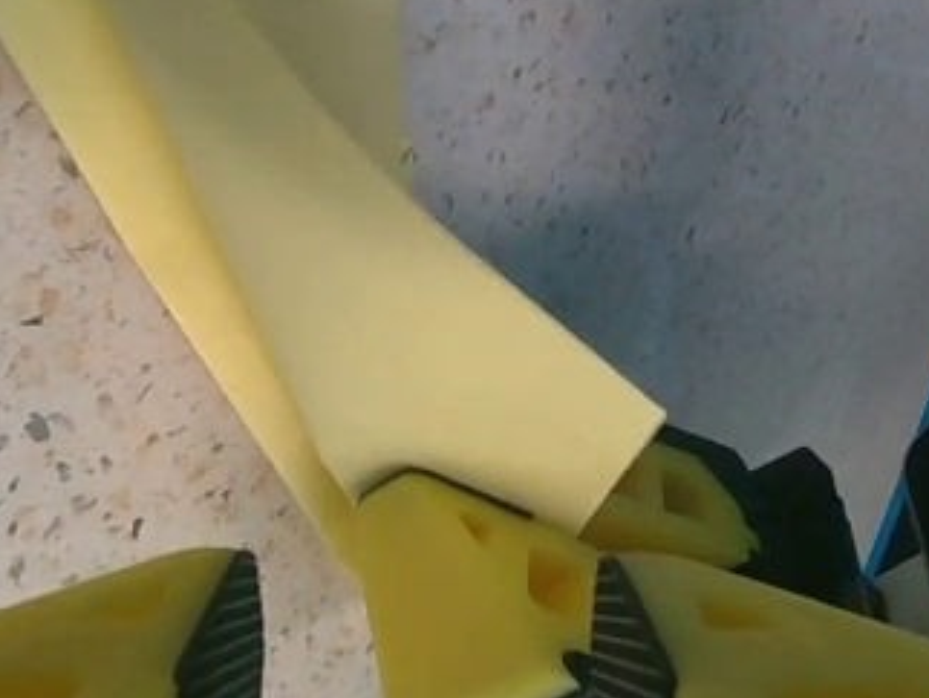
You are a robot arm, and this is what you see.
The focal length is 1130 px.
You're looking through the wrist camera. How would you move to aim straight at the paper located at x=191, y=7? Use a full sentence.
Lining the jaws up with the paper located at x=191, y=7 requires a translation of 3.0cm to the left and 2.9cm up.

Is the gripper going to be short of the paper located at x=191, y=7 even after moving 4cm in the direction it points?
Yes

